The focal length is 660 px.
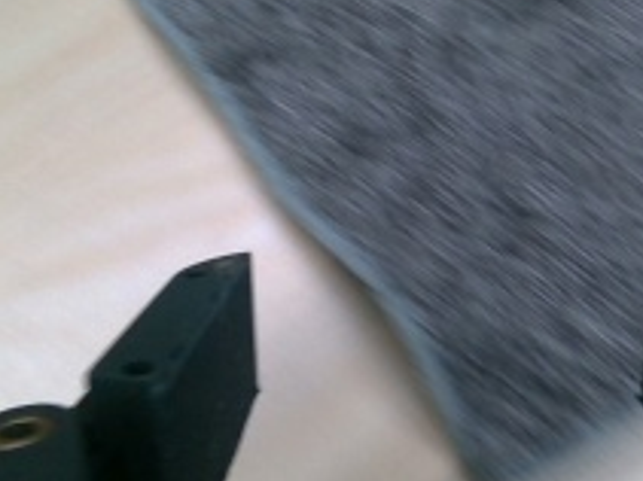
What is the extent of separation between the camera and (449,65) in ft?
0.70

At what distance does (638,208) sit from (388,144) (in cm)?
7.6

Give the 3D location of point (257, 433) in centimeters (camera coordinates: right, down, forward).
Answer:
(-1.5, 4.7, 16.0)

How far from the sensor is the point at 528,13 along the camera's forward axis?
0.737 ft

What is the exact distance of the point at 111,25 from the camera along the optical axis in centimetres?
23.0

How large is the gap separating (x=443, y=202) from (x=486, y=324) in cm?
3.9

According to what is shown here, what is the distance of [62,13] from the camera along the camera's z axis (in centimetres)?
23.3

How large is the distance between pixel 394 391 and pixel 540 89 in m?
0.11

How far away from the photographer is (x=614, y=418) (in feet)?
0.51

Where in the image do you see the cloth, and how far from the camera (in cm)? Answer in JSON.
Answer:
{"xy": [543, 132], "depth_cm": 19.9}

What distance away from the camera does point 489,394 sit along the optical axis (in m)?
0.16

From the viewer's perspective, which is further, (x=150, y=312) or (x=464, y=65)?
(x=464, y=65)

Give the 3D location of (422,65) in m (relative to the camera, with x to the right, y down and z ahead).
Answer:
(0.033, -0.057, 0.216)

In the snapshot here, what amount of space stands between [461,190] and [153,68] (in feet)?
0.35

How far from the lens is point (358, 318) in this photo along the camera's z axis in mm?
173

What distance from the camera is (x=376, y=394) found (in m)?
0.16

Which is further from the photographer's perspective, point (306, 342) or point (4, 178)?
point (4, 178)

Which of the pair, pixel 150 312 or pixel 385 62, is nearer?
pixel 150 312
